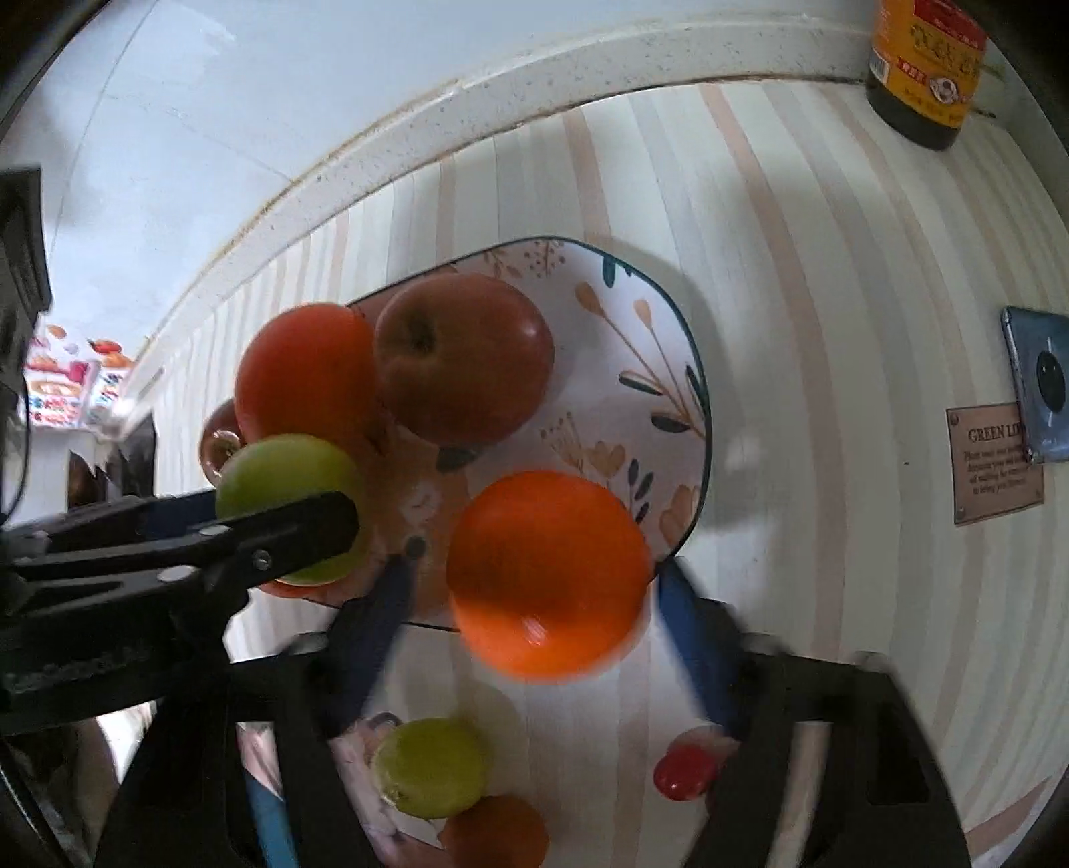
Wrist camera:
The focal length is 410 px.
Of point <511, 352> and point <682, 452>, point <682, 452> is lower.
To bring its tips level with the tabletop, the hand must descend 4 cm.
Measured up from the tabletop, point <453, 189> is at 0 cm.
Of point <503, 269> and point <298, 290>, point <298, 290> is lower.
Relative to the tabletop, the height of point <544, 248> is 3 cm.
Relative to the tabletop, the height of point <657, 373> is 2 cm.
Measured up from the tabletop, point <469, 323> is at 6 cm.
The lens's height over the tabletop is 16 cm.
